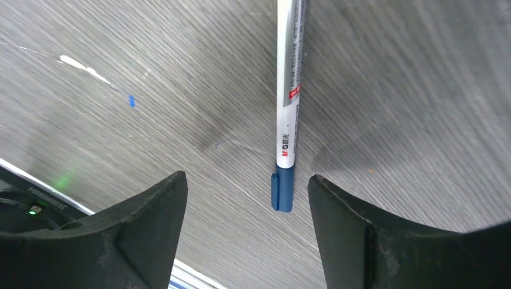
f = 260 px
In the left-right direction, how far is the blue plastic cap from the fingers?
Right: 2.2 cm
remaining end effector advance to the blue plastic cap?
0.6 cm
